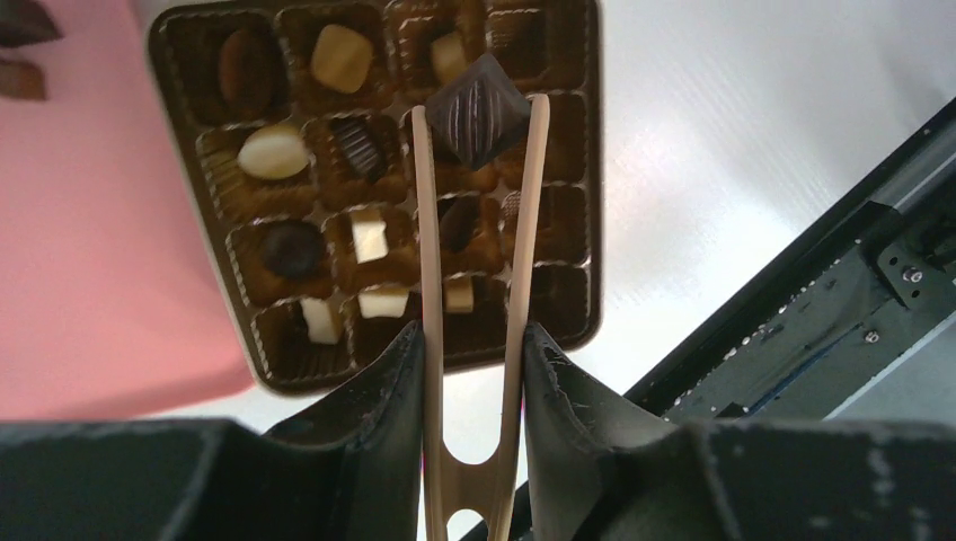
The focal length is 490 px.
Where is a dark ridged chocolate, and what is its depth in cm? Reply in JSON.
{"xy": [476, 111], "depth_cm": 13.5}
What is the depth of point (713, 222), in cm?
31.3
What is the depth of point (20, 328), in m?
0.267
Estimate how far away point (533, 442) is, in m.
0.090
